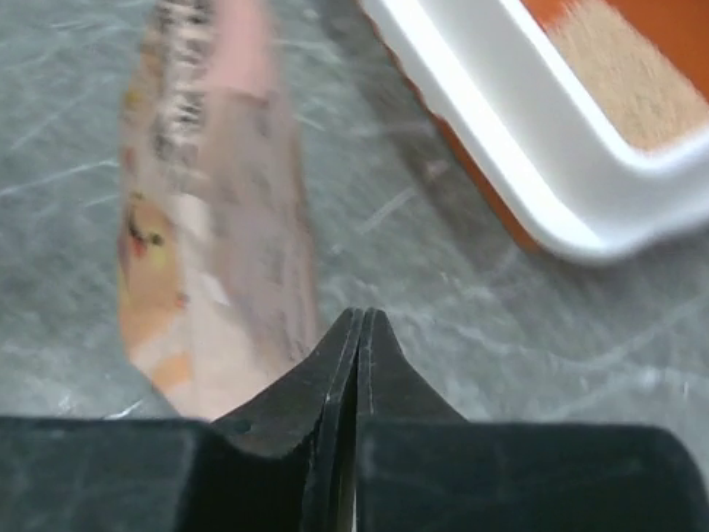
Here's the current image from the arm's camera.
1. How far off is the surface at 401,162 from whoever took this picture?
The distance from the camera to the surface at 401,162 is 46.3 cm.
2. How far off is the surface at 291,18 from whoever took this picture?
The distance from the camera to the surface at 291,18 is 49.2 cm.
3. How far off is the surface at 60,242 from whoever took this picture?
The distance from the camera to the surface at 60,242 is 41.8 cm.
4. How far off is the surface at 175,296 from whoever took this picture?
The distance from the camera to the surface at 175,296 is 29.7 cm.
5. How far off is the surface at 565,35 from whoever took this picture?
The distance from the camera to the surface at 565,35 is 50.2 cm.
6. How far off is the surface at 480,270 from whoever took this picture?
The distance from the camera to the surface at 480,270 is 44.2 cm.
